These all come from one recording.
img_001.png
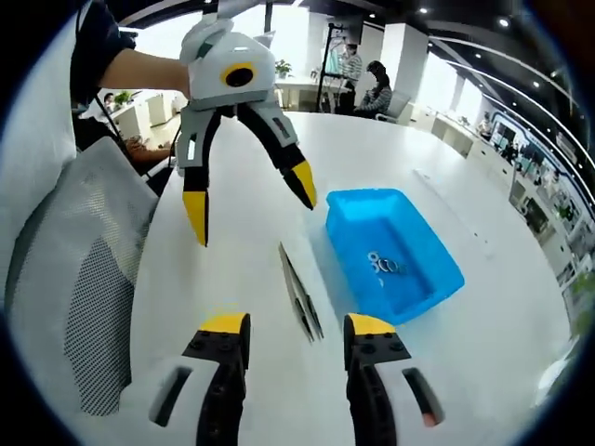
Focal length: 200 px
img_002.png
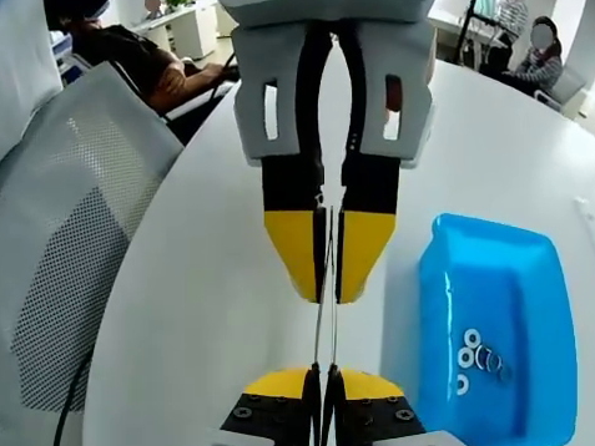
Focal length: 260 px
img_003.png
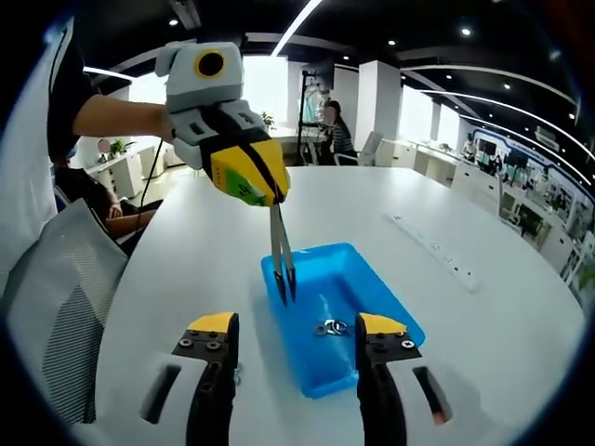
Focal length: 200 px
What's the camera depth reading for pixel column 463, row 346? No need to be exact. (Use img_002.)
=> 147 millimetres
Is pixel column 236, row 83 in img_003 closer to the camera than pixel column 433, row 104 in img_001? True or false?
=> true
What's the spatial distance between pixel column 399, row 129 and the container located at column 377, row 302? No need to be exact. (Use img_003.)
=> 5078 millimetres
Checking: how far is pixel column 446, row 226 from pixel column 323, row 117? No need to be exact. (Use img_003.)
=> 1804 millimetres
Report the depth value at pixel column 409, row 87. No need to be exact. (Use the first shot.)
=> 2843 millimetres
